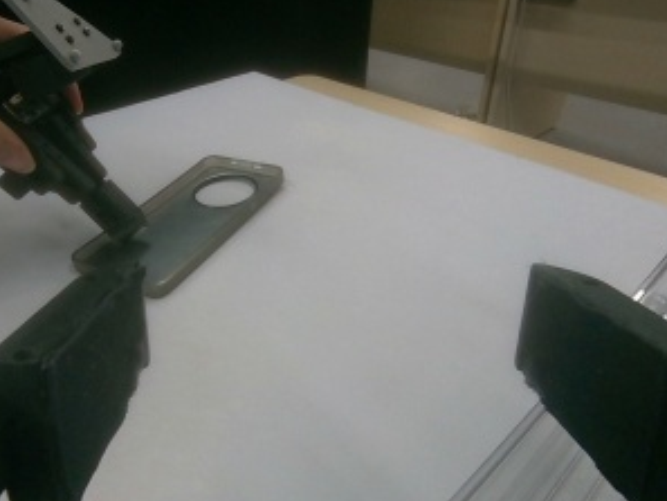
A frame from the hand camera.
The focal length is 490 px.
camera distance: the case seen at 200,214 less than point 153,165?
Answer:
yes
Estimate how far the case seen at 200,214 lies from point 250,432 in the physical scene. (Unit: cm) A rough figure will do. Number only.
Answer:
19
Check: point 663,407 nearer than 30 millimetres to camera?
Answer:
no
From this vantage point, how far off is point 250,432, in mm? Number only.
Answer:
213
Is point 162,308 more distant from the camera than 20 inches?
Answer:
no
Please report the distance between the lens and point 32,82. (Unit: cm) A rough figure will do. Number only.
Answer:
25
